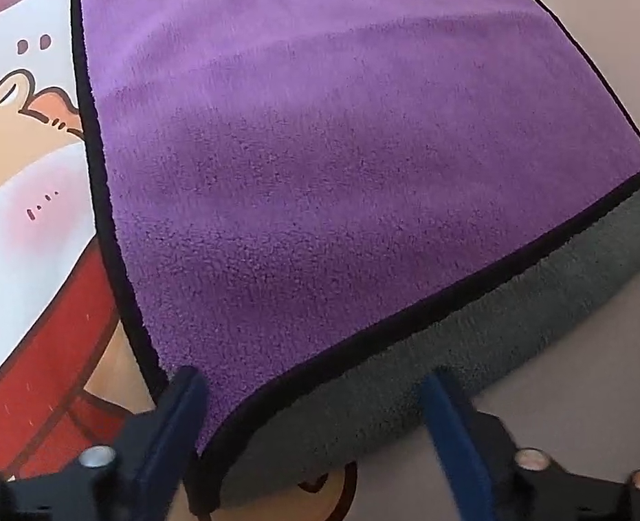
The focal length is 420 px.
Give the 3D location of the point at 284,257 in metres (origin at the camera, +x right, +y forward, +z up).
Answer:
(-0.012, 0.140, 0.001)

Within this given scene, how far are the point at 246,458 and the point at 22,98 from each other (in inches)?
7.21

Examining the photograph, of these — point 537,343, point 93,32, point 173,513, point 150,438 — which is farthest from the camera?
point 93,32

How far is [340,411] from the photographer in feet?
0.369

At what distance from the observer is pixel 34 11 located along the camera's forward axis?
171 mm

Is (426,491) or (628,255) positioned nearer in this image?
(426,491)

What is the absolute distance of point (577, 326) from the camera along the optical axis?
0.156 meters

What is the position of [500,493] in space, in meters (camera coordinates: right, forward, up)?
(0.035, 0.066, -0.044)

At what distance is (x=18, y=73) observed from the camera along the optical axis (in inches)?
6.14

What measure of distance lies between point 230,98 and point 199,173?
0.121 feet

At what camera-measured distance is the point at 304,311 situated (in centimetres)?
13.6

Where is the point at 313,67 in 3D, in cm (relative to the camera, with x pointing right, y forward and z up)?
(-0.3, 17.1, 8.4)

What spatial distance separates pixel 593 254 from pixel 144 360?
0.576ft

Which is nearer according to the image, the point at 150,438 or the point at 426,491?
the point at 150,438

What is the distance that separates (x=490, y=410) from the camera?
140 millimetres

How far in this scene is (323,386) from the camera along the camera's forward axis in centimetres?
10.9

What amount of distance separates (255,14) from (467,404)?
18.7 centimetres

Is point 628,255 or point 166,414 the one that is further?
point 628,255

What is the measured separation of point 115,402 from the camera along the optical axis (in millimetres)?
122

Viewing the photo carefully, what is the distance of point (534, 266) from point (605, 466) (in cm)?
10.0

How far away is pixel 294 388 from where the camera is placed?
0.350ft

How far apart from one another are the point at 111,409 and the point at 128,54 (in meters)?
0.149

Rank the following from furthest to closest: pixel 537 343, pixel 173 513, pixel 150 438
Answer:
pixel 537 343
pixel 173 513
pixel 150 438
